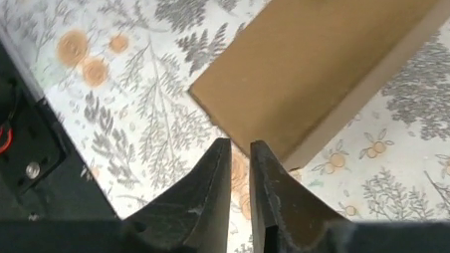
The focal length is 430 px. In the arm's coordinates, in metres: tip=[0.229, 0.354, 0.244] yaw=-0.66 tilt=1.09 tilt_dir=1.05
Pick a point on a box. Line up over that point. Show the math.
Box: pixel (330, 40)
Going straight down, the gripper lands at: (313, 166)
Error right in the image ~ 0.030 m
Error up in the image ~ 0.053 m
Image right, in the arm's axes = (cos(yaw), sin(yaw)) = (cos(-0.66), sin(-0.66)) = (0.790, -0.613)
Image up, in the arm's axes = (-sin(yaw), cos(yaw)) = (0.613, 0.790)
Move = error right * image right + error up * image up = 0.030 * (0.790, -0.613) + 0.053 * (0.613, 0.790) = (0.056, 0.023) m
New position = tip + move = (0.229, 0.354) + (0.056, 0.023) = (0.285, 0.377) m
Length of the move = sqrt(0.056**2 + 0.023**2) = 0.061 m
Lined up before the move (within 0.02 m)? 0.061 >= 0.02, so no
